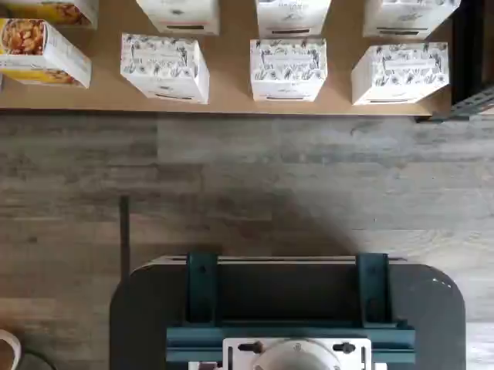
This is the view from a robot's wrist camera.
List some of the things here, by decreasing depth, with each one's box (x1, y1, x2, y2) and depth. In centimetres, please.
- white patterned box: [255, 0, 331, 38], 83.8 cm
- white patterned box: [364, 0, 461, 39], 82.7 cm
- white patterned box: [120, 34, 209, 104], 75.1 cm
- white patterned box: [250, 39, 327, 102], 74.7 cm
- yellow white food box: [0, 18, 92, 88], 73.9 cm
- white patterned box: [351, 42, 449, 105], 73.9 cm

